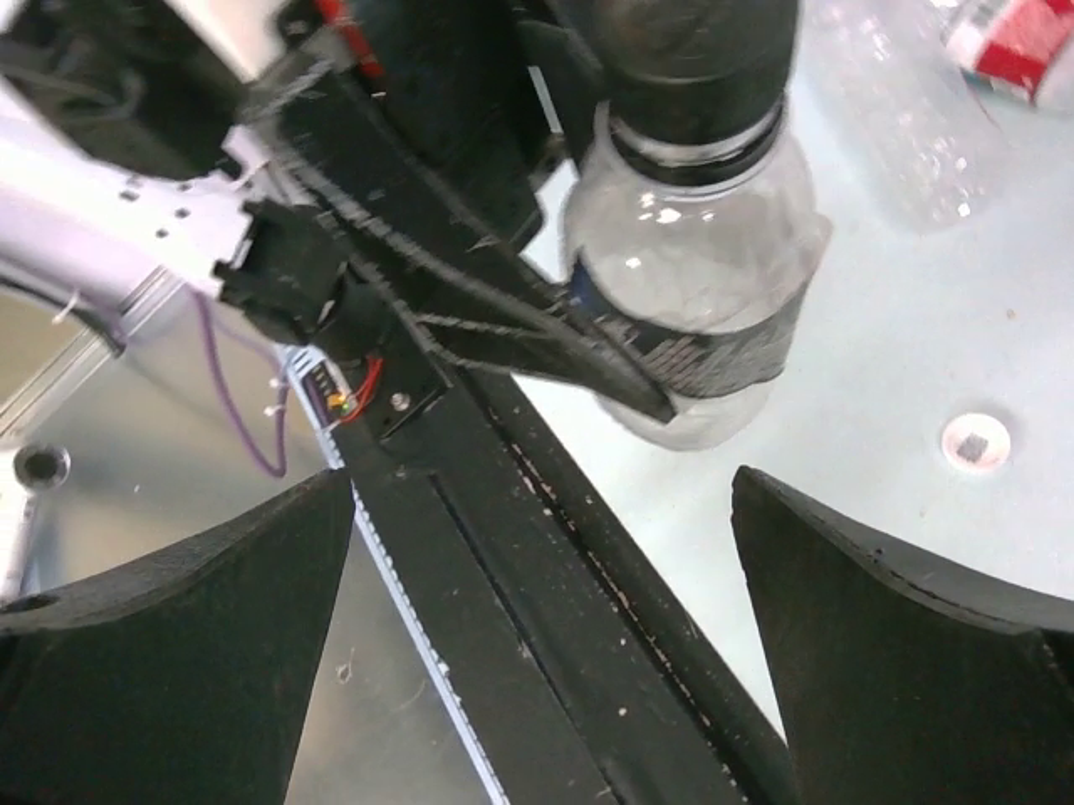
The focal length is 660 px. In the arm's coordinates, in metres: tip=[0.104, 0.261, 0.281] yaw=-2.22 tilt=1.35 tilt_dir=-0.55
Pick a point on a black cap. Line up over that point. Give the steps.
Black cap: at (695, 67)
Spot straight below the gripper: (746, 615)
Offset right in the picture ≈ 0.055 m, ignoring height (the point only appears left of the landing spot because of the viewpoint)
Offset up in the picture ≈ 0.034 m
Picture right, in the arm's axes = (cos(yaw), sin(yaw)) = (cos(-2.22), sin(-2.22)) = (-0.605, -0.797)
Picture up, in the arm's axes = (-sin(yaw), cos(yaw)) = (0.797, -0.605)
Move = offset right × picture right + offset up × picture up = 0.055 × (-0.605, -0.797) + 0.034 × (0.797, -0.605) = (-0.006, -0.064) m
Target = tip + move = (0.104, 0.261) + (-0.006, -0.064) = (0.098, 0.197) m
Distance to move = √((-0.006)² + (-0.064)²) = 0.064 m
Lined up to begin with (within 0.02 m)? 0.064 ≥ 0.02, so no
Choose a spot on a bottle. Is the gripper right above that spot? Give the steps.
Bottle: at (695, 233)
Spot straight below the gripper: (746, 615)
Offset right in the picture ≈ 0.047 m, ignoring height (the point only appears left of the landing spot because of the viewpoint)
Offset up in the picture ≈ 0.031 m
Picture right, in the arm's axes = (cos(yaw), sin(yaw)) = (cos(-2.22), sin(-2.22)) = (-0.605, -0.797)
Picture up, in the arm's axes = (-sin(yaw), cos(yaw)) = (0.797, -0.605)
Move = offset right × picture right + offset up × picture up = 0.047 × (-0.605, -0.797) + 0.031 × (0.797, -0.605) = (-0.004, -0.056) m
Target = tip + move = (0.104, 0.261) + (-0.004, -0.056) = (0.100, 0.205) m
Distance to move = √((-0.004)² + (-0.056)²) = 0.056 m
Lined up (within 0.02 m)? 0.056 ≥ 0.02, so no
